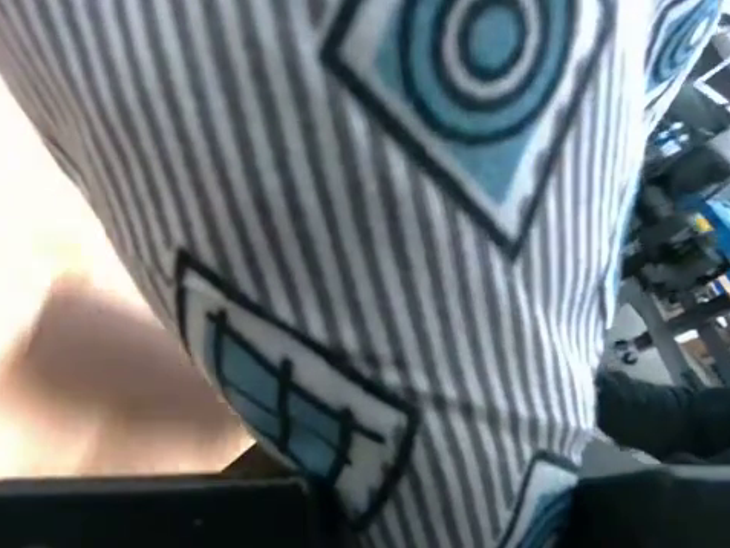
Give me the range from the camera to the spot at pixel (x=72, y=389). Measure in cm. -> 21.5
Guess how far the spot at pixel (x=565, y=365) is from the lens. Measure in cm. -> 6.5
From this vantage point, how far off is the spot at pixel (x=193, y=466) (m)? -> 0.237
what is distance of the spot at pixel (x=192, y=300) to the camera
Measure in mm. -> 62
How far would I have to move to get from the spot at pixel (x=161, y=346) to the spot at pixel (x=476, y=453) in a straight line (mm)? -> 235
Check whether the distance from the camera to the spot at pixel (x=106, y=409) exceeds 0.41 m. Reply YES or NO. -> NO
